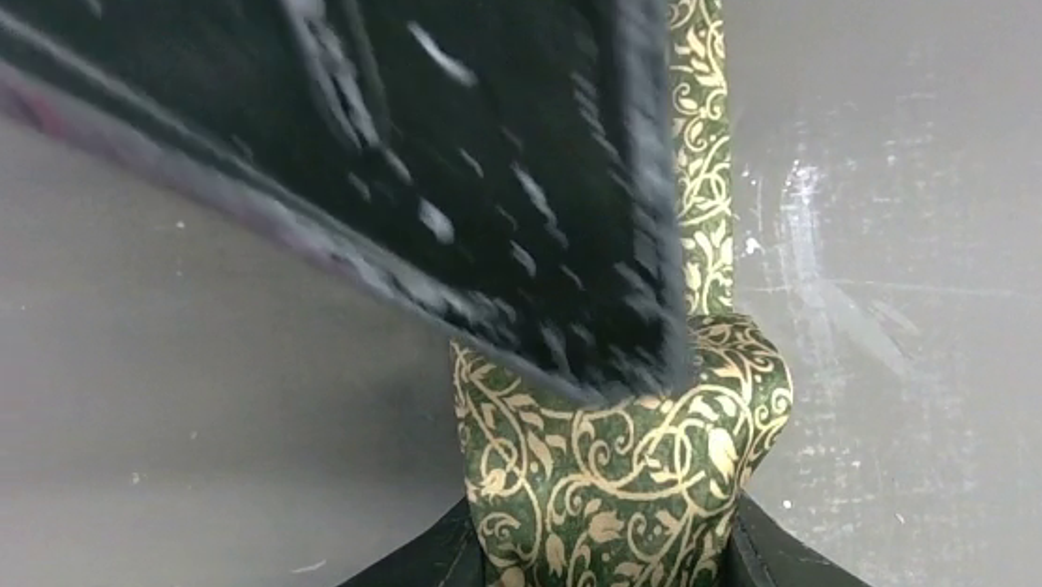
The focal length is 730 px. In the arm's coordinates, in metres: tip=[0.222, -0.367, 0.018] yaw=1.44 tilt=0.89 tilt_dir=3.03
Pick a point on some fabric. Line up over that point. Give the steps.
Fabric: pixel (602, 507)
Going straight down, the gripper lands at: (611, 487)
Gap right in the picture: about 0.001 m
Gap up in the picture: about 0.002 m
Picture right, in the arm's axes = (cos(yaw), sin(yaw)) = (cos(1.44), sin(1.44)) = (0.130, 0.991)
Picture up, in the arm's axes = (-sin(yaw), cos(yaw)) = (-0.991, 0.130)
Move = gap right * picture right + gap up * picture up = 0.001 * (0.130, 0.991) + 0.002 * (-0.991, 0.130) = (-0.002, 0.001) m
Goal = tip + move = (0.222, -0.367) + (-0.002, 0.001) = (0.220, -0.366) m
Length of the move = sqrt((-0.002)^2 + 0.001^2) = 0.002 m
Lined up before the move (within 0.02 m)? 0.002 < 0.02, so yes
